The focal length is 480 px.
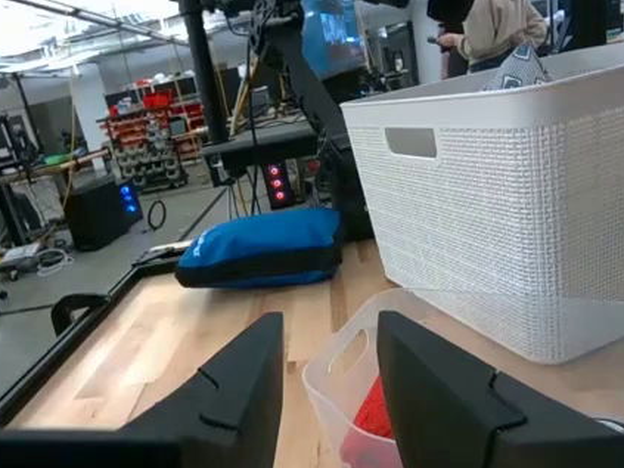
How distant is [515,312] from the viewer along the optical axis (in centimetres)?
39.1

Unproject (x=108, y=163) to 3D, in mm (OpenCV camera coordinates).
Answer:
(-2362, -821, 5436)

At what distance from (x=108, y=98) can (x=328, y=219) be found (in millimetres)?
5494

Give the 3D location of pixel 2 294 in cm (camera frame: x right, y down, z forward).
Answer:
(-231.3, 45.1, 342.3)

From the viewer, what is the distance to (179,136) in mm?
5598

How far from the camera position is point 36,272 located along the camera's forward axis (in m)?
4.18

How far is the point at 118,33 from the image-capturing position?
5.51 m

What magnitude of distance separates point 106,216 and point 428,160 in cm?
484.3

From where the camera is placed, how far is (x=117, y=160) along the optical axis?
5443 mm

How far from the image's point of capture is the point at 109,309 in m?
0.68

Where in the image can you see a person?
(499, 11)

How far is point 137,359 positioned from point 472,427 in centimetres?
52.7

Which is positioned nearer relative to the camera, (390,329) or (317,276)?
(390,329)

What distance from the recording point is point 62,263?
168.42 inches

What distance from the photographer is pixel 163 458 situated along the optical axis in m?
0.03

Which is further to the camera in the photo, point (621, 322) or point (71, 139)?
point (71, 139)

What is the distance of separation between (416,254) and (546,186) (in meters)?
0.16

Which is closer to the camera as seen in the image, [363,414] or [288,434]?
[363,414]
